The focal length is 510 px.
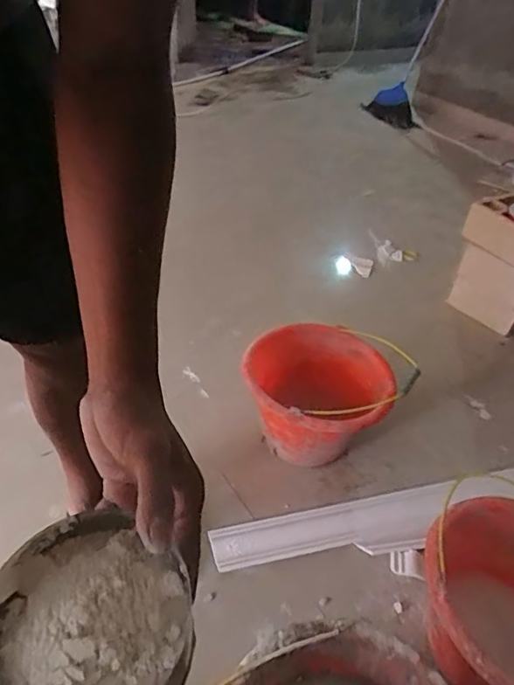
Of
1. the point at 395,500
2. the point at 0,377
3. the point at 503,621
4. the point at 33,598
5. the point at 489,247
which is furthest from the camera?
the point at 489,247

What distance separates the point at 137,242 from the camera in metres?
0.371

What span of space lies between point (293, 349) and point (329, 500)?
33.3 centimetres

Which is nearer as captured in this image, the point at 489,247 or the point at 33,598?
the point at 33,598

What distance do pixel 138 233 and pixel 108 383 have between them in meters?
0.111

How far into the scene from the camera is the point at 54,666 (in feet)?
0.787

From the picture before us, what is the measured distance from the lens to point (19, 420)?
4.060ft

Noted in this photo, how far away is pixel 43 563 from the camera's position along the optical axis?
0.285m

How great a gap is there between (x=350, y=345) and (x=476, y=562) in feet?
1.544

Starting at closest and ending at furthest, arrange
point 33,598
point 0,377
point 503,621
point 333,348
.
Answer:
point 33,598 < point 503,621 < point 333,348 < point 0,377

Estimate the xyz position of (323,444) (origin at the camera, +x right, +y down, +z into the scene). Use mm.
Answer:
(139, 212, 1061)

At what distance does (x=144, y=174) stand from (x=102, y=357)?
139mm

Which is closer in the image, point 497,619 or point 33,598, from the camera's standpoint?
point 33,598

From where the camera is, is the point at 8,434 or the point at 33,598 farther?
the point at 8,434

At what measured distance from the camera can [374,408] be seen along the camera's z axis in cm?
94.8

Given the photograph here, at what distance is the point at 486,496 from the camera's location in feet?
2.794

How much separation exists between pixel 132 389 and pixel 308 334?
0.834m

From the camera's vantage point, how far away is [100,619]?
256 millimetres

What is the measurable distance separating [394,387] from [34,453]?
2.798 ft

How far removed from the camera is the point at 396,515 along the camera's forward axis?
0.973m

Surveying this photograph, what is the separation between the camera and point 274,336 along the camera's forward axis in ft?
3.839

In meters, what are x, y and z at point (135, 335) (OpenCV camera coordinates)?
(-0.085, -0.005, 0.358)

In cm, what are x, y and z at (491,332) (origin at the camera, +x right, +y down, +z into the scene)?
(71.1, -3.0, 154.6)
